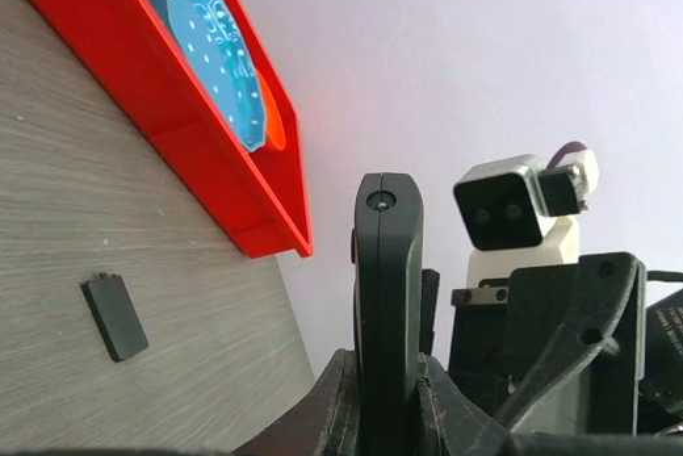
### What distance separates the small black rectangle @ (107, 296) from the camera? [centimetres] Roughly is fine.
34cm

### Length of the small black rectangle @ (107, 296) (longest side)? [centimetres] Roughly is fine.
6cm

